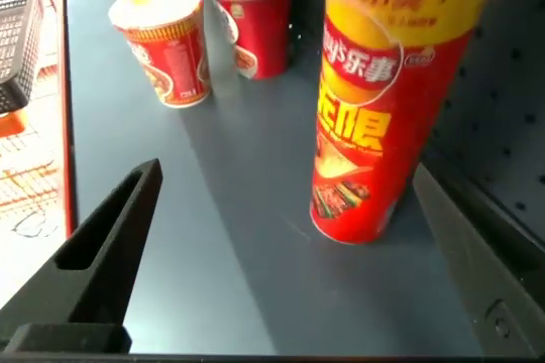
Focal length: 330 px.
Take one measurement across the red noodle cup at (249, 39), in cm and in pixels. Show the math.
True size ≈ 6.6 cm
Opposite edges: (228, 39), (288, 39)
Apparent size = 288 - 228 = 60 px
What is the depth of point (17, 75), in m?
0.580
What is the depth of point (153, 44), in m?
0.306
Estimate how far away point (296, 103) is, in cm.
36.5
